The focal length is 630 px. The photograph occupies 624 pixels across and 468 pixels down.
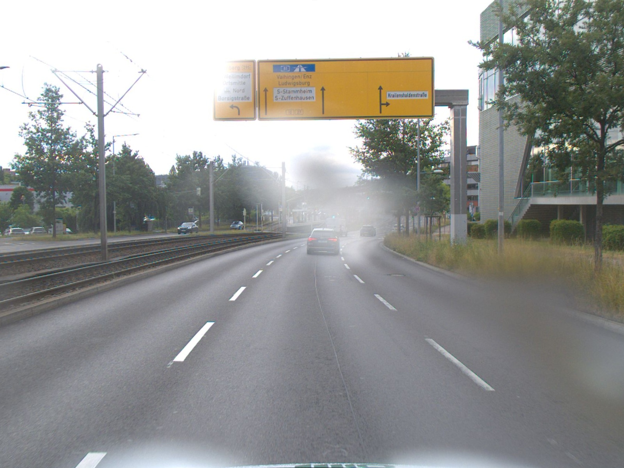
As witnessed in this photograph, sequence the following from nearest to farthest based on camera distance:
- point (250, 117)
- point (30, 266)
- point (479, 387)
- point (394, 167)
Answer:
1. point (479, 387)
2. point (30, 266)
3. point (250, 117)
4. point (394, 167)

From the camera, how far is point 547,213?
4671cm

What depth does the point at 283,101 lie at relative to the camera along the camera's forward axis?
2855 cm

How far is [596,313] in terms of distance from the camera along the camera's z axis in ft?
36.2

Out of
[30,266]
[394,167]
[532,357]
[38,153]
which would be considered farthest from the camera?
[38,153]

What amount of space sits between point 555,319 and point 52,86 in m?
56.0

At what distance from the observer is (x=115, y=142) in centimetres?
6881

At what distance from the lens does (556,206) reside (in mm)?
45880

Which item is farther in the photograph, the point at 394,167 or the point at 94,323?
the point at 394,167

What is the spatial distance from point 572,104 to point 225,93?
61.9 ft

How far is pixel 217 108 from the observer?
2862 cm

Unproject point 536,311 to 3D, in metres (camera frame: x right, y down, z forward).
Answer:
(4.36, 1.44, 12.23)

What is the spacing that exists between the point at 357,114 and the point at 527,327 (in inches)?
765

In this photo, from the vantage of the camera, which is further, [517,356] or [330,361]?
[517,356]

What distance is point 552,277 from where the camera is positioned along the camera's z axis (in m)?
14.2

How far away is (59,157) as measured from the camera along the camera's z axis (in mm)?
55950

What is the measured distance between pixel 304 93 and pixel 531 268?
15152 mm

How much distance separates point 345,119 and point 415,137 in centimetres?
1936

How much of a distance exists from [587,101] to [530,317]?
4355 millimetres

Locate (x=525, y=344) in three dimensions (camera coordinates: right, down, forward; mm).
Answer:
(2937, 1447, 8683)

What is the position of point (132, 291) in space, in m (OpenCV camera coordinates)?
(-4.10, 1.25, 14.41)

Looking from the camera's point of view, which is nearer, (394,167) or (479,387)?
(479,387)

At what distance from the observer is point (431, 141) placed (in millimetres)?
47481
